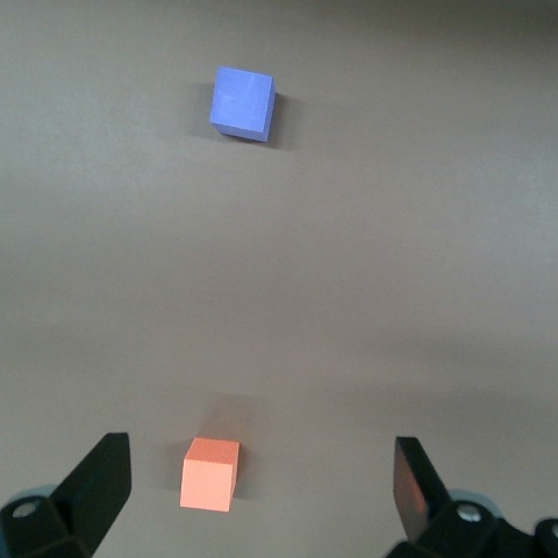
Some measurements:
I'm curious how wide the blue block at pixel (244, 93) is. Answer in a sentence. The estimated width of the blue block at pixel (244, 93) is 0.065 meters.
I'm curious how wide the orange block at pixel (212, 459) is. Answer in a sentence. The estimated width of the orange block at pixel (212, 459) is 0.065 meters.
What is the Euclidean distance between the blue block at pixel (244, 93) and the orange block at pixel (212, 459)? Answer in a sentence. The orange block at pixel (212, 459) lies at a distance from the blue block at pixel (244, 93) of about 0.432 meters.
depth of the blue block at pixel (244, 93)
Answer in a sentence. The camera sees the blue block at pixel (244, 93) at a depth of 0.486 meters.
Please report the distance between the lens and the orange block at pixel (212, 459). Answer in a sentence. The camera sees the orange block at pixel (212, 459) at a depth of 0.553 meters.
